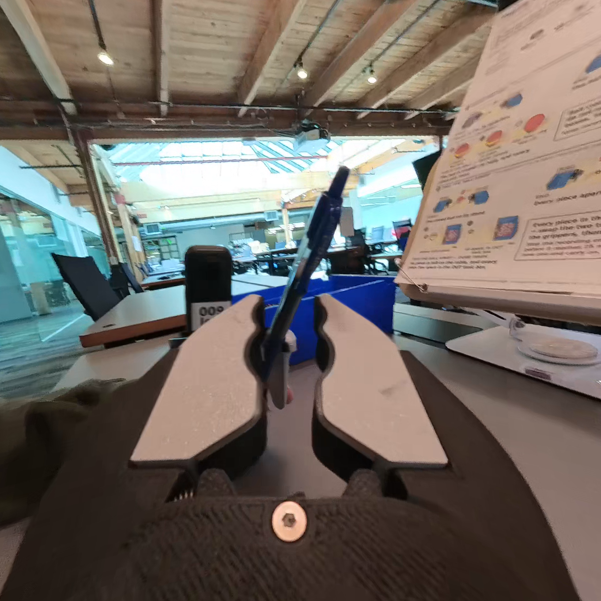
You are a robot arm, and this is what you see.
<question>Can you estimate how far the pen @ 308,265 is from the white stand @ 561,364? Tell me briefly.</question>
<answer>The pen @ 308,265 lies at a distance from the white stand @ 561,364 of about 15.2 in.</answer>
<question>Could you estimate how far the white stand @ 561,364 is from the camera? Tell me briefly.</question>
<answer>Measured from the camera, the white stand @ 561,364 is 13.8 in away.</answer>
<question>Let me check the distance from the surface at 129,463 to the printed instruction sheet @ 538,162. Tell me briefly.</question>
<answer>The straight-line distance between the surface at 129,463 and the printed instruction sheet @ 538,162 is 17.2 in.</answer>
